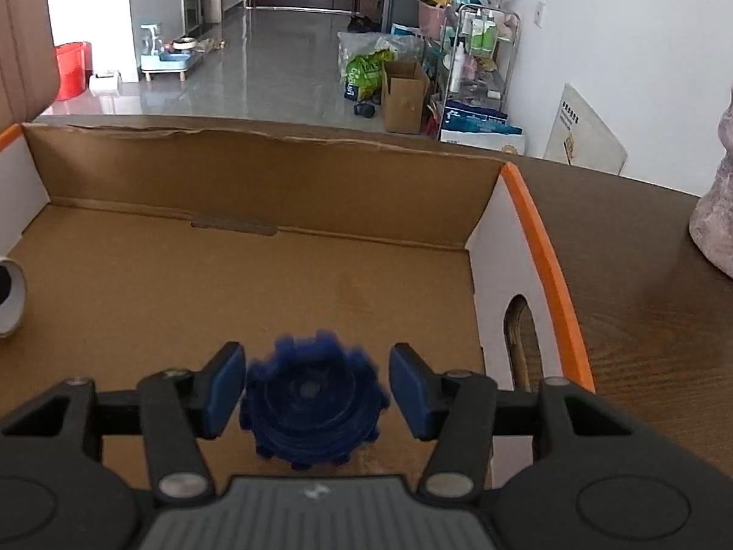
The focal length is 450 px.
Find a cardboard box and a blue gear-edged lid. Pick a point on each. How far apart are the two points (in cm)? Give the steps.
Cardboard box: pixel (406, 81), depth ≈ 192.0 cm
Blue gear-edged lid: pixel (315, 401), depth ≈ 14.8 cm
Gap in the image plane ≈ 88.3 cm
Depth gap = 192.0 − 14.8 = 177.2 cm
Distance = √(gap in the image plane² + depth gap²) = √(88.3² + 177.2²) = 198.0 cm
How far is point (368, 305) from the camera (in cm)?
24.8
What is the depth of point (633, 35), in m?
0.758
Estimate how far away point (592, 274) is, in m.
0.277
